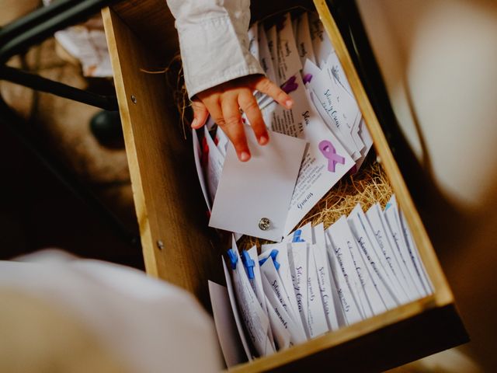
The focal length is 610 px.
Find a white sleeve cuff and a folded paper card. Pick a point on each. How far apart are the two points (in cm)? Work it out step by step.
White sleeve cuff: pixel (214, 54), depth: about 47.5 cm
Folded paper card: pixel (258, 187), depth: about 50.6 cm
Difference in the image plane: about 11.0 cm
Depth difference = 50.6 - 47.5 = 3.1 cm
Distance = sqrt(difference in the image plane^2 + depth difference^2) = sqrt(11.0^2 + 3.1^2) = 11.4 cm
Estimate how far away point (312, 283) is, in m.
0.46
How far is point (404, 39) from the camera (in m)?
0.43
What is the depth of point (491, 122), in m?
0.39
